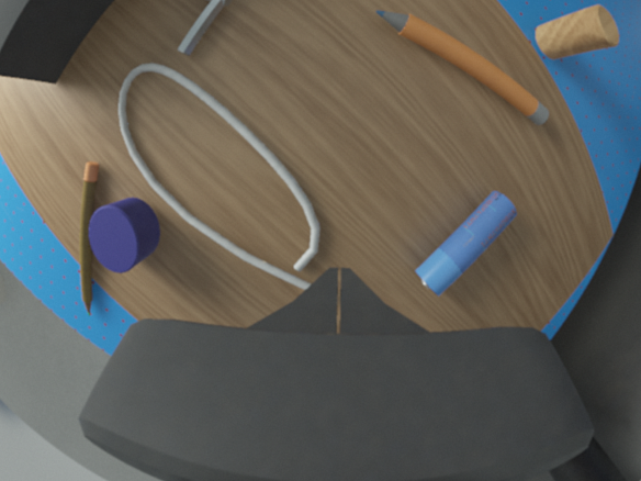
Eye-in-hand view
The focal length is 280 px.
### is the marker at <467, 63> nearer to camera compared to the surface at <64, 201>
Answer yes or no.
yes

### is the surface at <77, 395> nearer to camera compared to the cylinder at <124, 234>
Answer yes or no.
no

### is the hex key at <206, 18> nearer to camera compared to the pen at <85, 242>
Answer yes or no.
yes

